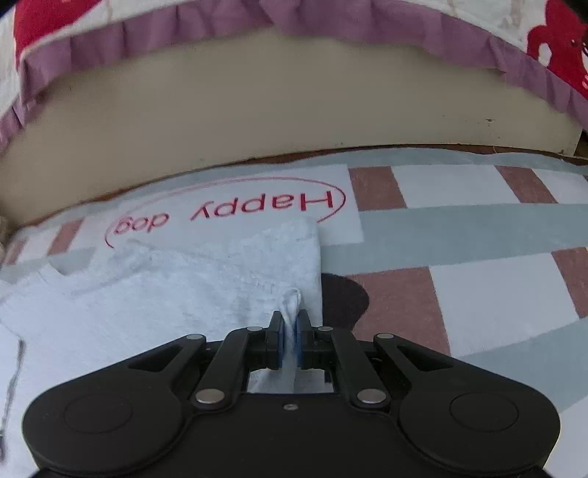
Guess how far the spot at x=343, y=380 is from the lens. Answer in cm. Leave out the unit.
6.5
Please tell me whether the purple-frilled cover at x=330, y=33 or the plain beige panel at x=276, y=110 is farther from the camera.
plain beige panel
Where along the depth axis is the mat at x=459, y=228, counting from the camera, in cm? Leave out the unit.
19.7
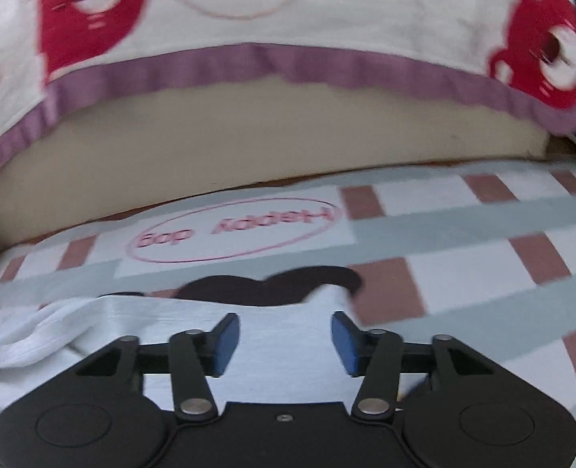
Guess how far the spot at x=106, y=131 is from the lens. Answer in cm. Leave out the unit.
34.0
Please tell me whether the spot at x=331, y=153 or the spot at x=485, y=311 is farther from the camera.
spot at x=331, y=153
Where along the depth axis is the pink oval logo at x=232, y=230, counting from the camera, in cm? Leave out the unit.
35.3
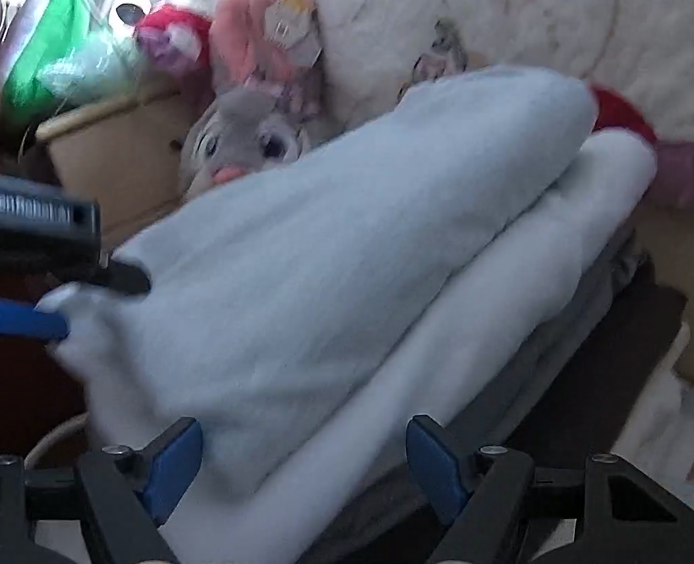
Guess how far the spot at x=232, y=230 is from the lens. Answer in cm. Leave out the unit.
23.9
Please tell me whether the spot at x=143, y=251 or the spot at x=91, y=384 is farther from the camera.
spot at x=143, y=251
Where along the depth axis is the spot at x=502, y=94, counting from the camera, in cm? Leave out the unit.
24.7
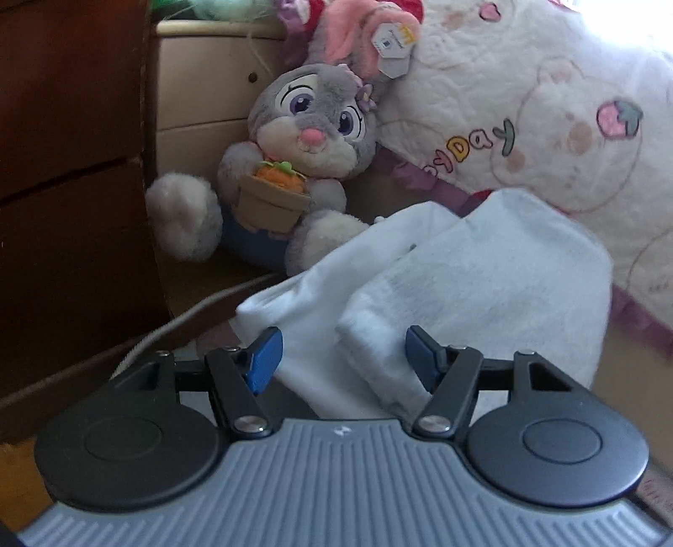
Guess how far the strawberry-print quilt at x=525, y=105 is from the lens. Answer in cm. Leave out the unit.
34.6
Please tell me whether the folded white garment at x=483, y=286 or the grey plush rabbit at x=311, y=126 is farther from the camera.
grey plush rabbit
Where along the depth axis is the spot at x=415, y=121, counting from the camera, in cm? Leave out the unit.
45.8
